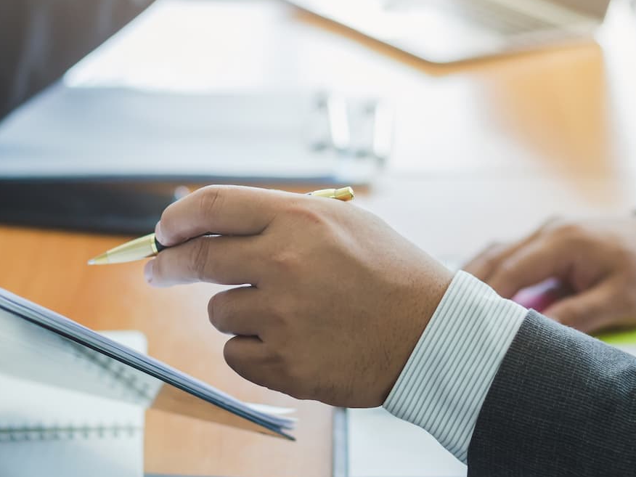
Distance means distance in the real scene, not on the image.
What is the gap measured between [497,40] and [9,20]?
2.07ft

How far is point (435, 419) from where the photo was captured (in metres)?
0.73

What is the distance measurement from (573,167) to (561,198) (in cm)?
8

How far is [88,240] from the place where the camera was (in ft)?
3.79

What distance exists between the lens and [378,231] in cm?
75

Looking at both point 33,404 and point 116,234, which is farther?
point 116,234

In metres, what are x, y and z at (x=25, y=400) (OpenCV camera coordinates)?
(-0.23, 0.13, 0.94)

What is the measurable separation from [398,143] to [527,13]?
0.39 meters

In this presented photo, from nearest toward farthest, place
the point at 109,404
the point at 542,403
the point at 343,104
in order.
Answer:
the point at 542,403 → the point at 109,404 → the point at 343,104

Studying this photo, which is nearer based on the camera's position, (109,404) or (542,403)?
(542,403)

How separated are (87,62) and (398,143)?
449 mm

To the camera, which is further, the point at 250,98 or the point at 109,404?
the point at 250,98

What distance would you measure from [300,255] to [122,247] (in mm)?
118

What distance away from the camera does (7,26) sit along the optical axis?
1.37 meters

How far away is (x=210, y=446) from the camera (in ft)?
2.98

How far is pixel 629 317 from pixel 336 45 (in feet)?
2.28

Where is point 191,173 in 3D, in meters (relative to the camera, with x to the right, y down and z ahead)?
(-0.13, -0.07, 1.24)

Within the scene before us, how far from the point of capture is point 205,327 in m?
1.05

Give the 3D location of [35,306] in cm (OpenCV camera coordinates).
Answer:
(-16, 4, 66)

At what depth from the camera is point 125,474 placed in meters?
0.86

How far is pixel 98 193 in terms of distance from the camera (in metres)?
1.22

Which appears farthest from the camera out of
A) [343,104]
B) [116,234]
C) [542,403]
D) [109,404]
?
[343,104]

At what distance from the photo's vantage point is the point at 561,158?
1329 millimetres
